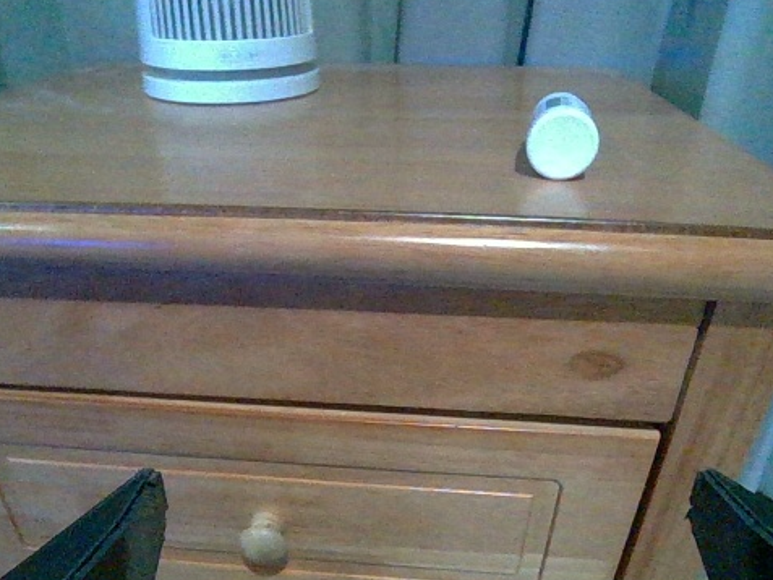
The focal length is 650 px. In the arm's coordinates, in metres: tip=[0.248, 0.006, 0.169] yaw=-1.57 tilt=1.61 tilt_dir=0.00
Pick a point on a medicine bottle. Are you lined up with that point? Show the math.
Medicine bottle: pixel (563, 135)
Going straight down, the gripper lands at: (420, 560)
Offset right in the image ~ 0.073 m
Offset up in the image ~ 0.202 m
Image right, in the arm's axes = (cos(yaw), sin(yaw)) = (cos(-1.57), sin(-1.57)) = (0.001, -1.000)
Image up, in the arm's axes = (-sin(yaw), cos(yaw)) = (1.000, 0.001)
Move = offset right * image right + offset up * image up = 0.073 * (0.001, -1.000) + 0.202 * (1.000, 0.001) = (0.202, -0.073) m
Target = tip + move = (0.248, 0.006) + (0.202, -0.073) = (0.450, -0.067) m
Length of the move = sqrt(0.202**2 + (-0.073)**2) = 0.215 m
Lined up (within 0.02 m)? 0.215 >= 0.02, so no
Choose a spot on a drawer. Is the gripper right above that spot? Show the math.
Drawer: pixel (276, 488)
Going straight down, the gripper lands at: (420, 560)
Offset right in the image ~ -0.058 m
Offset up in the image ~ 0.172 m
Image right, in the arm's axes = (cos(yaw), sin(yaw)) = (cos(-1.57), sin(-1.57)) = (0.001, -1.000)
Image up, in the arm's axes = (-sin(yaw), cos(yaw)) = (1.000, 0.001)
Move = offset right * image right + offset up * image up = -0.058 * (0.001, -1.000) + 0.172 * (1.000, 0.001) = (0.172, 0.058) m
Target = tip + move = (0.248, 0.006) + (0.172, 0.058) = (0.420, 0.064) m
Length of the move = sqrt(0.172**2 + 0.058**2) = 0.182 m
Lined up (within 0.02 m)? 0.182 >= 0.02, so no
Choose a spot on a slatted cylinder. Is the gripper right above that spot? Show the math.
Slatted cylinder: pixel (226, 25)
Going straight down, the gripper lands at: (420, 560)
Offset right in the image ~ -0.101 m
Offset up in the image ~ 0.384 m
Image right, in the arm's axes = (cos(yaw), sin(yaw)) = (cos(-1.57), sin(-1.57)) = (0.001, -1.000)
Image up, in the arm's axes = (-sin(yaw), cos(yaw)) = (1.000, 0.001)
Move = offset right * image right + offset up * image up = -0.101 * (0.001, -1.000) + 0.384 * (1.000, 0.001) = (0.384, 0.101) m
Target = tip + move = (0.248, 0.006) + (0.384, 0.101) = (0.632, 0.107) m
Length of the move = sqrt(0.384**2 + 0.101**2) = 0.397 m
Lined up (within 0.02 m)? 0.397 >= 0.02, so no
